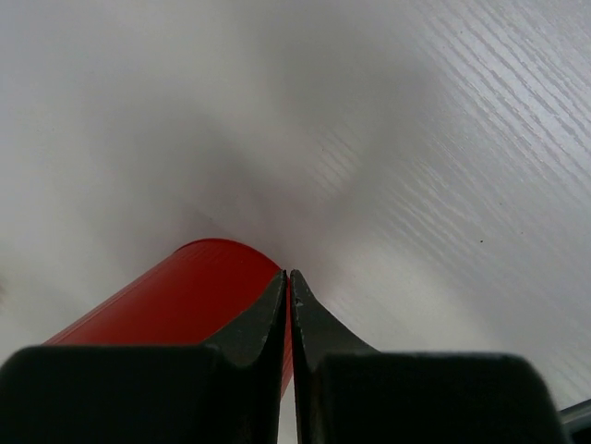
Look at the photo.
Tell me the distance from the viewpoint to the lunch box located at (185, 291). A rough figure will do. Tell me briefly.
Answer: That's 6 inches.
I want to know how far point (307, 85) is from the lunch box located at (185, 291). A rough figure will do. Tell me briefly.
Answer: I get 4 inches.
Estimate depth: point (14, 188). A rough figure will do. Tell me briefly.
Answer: It's roughly 10 inches from the lens.
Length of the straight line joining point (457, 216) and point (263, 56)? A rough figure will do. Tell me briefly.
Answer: Looks like 5 inches.
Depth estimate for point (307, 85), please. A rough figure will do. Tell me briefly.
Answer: Maybe 7 inches.
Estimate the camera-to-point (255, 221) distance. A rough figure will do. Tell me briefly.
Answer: Around 8 inches.
